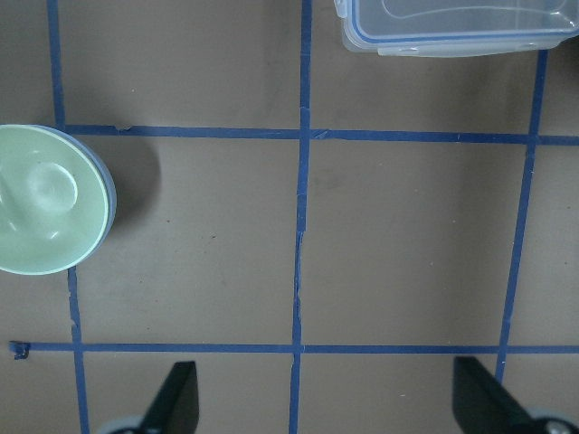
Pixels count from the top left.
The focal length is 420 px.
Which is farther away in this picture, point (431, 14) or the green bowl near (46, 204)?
The green bowl near (46, 204), by depth.

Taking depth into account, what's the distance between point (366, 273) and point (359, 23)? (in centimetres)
roughly 25.4 cm

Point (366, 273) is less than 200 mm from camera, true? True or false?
false

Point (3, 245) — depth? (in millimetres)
399 mm.

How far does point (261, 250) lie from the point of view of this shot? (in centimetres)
I'd estimate 45.6 cm.

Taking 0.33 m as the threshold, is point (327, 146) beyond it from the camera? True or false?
true

